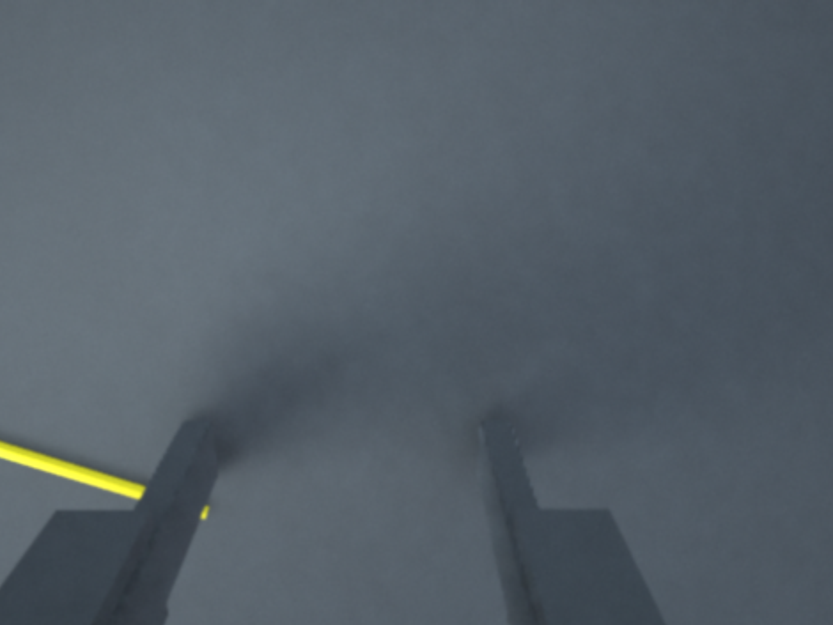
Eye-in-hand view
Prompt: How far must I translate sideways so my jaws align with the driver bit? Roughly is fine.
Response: The side offset from the fingertips to the driver bit works out to 7 cm to the left.

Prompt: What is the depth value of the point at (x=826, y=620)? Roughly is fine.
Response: The point at (x=826, y=620) appears at a camera distance of 19 cm.

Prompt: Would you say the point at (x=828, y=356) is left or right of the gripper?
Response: To center on the point at (x=828, y=356), the arm must translate right.

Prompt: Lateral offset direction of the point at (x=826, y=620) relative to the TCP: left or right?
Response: With respect to the fingers, the point at (x=826, y=620) is located on the right.

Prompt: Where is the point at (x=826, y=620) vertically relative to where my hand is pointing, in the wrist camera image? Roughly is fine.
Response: The up/down move of the end effector in its own frame that lines it up with the point at (x=826, y=620) is 7 cm down.

